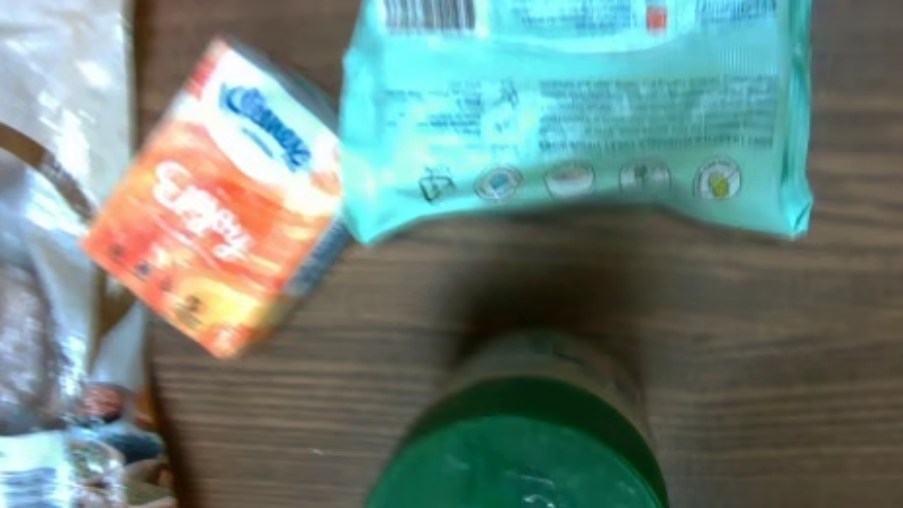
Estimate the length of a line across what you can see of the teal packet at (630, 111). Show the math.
Real span ≈ 12.4 cm
Edges: (343, 111), (808, 111)
Span in the image = 808 - 343 = 465 px
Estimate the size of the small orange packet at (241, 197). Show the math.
Real span ≈ 7.9 cm
Edges: (161, 316), (315, 89)
Span in the image = sqrt((315 - 161)^2 + (316 - 89)^2) = 274 px
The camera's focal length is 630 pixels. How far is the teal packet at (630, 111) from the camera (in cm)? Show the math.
Depth = focal length * real span / span in the image = 630 * 12.4 / 465 = 16.8 cm
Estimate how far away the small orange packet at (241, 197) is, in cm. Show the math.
Depth = focal length * real span / span in the image = 630 * 7.9 / 274 = 18.2 cm
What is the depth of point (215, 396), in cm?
21.1
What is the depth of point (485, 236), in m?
0.196
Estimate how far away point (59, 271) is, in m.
0.190
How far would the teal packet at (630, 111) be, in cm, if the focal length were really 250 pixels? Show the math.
Depth = focal length * real span / span in the image = 250 * 12.4 / 465 = 6.7 cm
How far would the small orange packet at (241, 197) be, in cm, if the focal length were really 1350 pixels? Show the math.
Depth = focal length * real span / span in the image = 1350 * 7.9 / 274 = 38.9 cm
